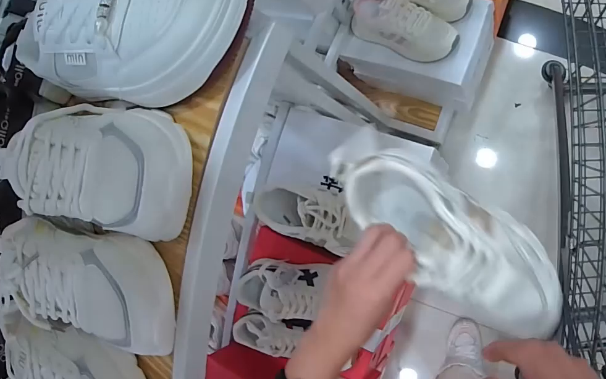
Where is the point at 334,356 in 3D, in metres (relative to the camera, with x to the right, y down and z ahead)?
(0.022, 0.146, 0.313)

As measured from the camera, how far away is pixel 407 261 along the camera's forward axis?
296mm

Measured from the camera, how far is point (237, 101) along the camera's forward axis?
262mm

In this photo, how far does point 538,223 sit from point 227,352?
2.632ft

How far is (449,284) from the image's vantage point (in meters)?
0.303

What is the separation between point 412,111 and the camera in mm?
956

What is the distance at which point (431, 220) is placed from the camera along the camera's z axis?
13.75 inches

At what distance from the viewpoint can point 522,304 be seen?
0.947 ft

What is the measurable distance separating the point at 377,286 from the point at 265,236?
1.396 ft

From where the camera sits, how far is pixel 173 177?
238mm

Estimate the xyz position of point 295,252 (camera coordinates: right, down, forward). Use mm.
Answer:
(-15, 113, 694)

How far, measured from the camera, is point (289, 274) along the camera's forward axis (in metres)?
0.646

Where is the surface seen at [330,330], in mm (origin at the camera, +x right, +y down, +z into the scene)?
(20, 122, 319)

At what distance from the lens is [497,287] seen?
297 mm
